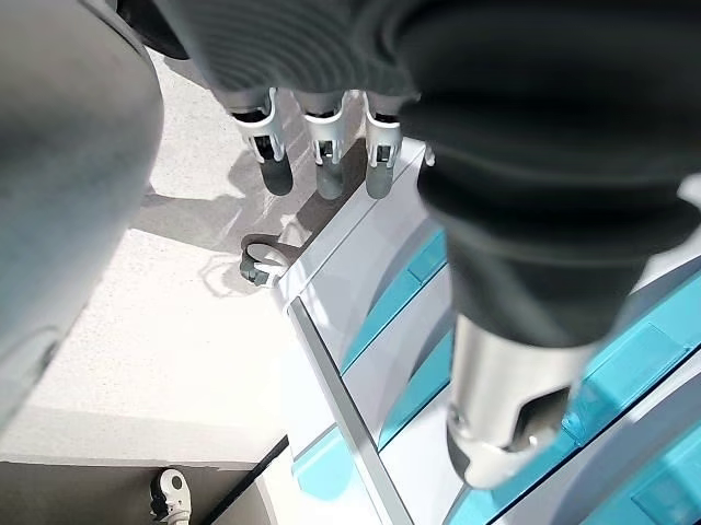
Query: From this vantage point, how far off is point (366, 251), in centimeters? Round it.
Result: Close to 55cm.
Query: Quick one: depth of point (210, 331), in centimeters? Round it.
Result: I'd estimate 86cm.
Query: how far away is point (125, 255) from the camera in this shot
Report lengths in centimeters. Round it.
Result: Roughly 68cm from the viewpoint.
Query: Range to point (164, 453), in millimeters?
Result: That's 1014mm.
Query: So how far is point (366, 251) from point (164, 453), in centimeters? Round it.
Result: Somewhere around 92cm.
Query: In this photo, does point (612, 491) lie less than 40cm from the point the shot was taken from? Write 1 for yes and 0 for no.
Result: 1
